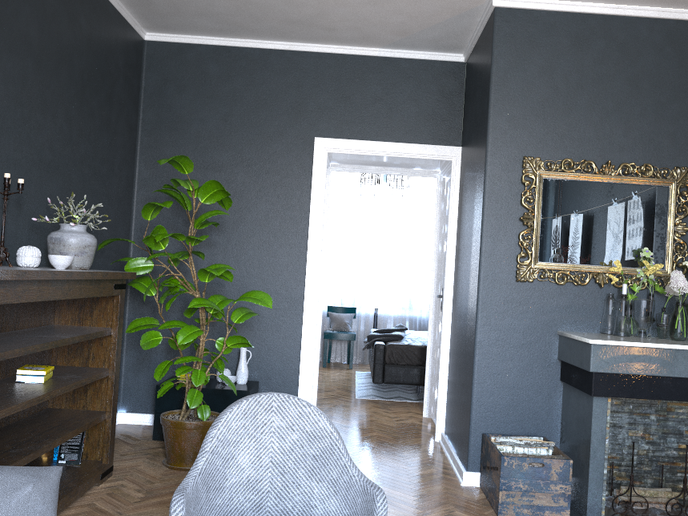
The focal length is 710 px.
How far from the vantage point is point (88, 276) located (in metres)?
3.44

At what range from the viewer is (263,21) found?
16.7ft

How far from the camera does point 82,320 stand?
4110 millimetres

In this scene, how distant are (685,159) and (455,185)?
1.69 meters

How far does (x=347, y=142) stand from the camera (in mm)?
5479

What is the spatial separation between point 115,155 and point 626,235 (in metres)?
3.48

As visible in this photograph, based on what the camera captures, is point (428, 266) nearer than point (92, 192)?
No

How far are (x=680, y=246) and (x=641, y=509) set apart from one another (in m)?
1.58

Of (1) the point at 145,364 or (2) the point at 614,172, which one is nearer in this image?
(2) the point at 614,172

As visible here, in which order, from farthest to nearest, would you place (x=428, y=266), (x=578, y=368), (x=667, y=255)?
(x=428, y=266), (x=667, y=255), (x=578, y=368)

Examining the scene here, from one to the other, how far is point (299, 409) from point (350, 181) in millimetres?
7811

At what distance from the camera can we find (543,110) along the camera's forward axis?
14.3 ft

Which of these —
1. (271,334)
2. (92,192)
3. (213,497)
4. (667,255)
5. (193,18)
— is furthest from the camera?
(271,334)

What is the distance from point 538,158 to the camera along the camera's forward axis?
4323 millimetres

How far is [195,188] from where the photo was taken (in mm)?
4581

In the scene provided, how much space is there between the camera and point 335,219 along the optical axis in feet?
33.0

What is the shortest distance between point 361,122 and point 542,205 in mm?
1766

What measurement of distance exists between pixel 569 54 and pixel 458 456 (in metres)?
2.67

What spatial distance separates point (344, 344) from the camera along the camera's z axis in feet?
32.8

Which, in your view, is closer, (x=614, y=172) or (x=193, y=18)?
(x=614, y=172)

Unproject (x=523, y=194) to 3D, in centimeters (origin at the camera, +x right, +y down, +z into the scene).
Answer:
(110, -39, 431)

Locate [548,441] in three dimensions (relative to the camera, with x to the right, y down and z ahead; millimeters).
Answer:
(1208, 1082, 4152)

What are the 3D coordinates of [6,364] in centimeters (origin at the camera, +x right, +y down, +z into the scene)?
(-167, 53, 357)
